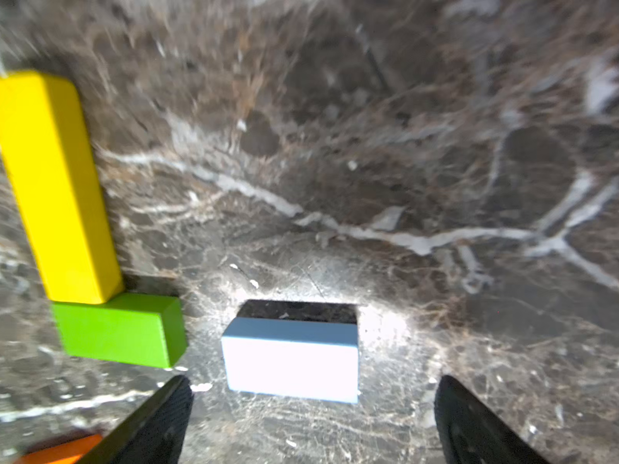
how far ahead of the gripper tips is the green block at (132, 329) along its axis 2.6 centimetres from the fingertips.
how far is the light blue block at (289, 358) away from the gripper tips I'd put it at 1.8 centimetres.
Is the long yellow block at (31, 102) left or right of the gripper, and by how much? Close to 10.6 centimetres left.
